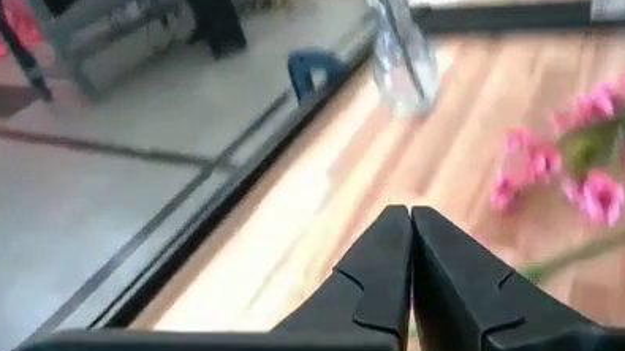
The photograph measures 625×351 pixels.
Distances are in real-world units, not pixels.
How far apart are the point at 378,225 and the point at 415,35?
482 millimetres

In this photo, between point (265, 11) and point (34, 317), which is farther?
point (265, 11)

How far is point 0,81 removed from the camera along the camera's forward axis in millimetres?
4464

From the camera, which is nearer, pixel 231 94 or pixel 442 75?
pixel 442 75

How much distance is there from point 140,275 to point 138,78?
11.405 ft

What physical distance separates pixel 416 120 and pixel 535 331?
516 mm

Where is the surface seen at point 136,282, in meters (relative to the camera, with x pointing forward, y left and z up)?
(0.466, 0.149, -0.091)

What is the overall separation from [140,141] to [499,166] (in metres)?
2.649

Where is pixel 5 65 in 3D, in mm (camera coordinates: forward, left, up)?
(4781, 2703, 985)

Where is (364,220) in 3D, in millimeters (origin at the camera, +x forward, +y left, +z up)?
(458, -48, -40)

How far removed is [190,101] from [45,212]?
99.3 centimetres

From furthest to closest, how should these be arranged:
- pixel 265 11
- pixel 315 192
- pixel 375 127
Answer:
1. pixel 265 11
2. pixel 375 127
3. pixel 315 192

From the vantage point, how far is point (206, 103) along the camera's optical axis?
9.934 ft

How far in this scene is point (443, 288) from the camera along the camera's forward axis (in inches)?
3.00

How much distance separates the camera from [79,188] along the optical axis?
8.566 ft

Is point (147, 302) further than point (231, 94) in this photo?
No

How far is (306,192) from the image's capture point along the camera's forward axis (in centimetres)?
51.7

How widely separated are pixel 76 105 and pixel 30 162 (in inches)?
26.68

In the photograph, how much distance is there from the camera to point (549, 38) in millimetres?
616

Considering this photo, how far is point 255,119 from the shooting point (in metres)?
2.709

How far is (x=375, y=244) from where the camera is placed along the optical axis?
8.4 cm

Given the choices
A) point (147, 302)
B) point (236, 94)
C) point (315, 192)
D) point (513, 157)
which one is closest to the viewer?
point (513, 157)

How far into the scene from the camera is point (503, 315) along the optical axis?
62mm
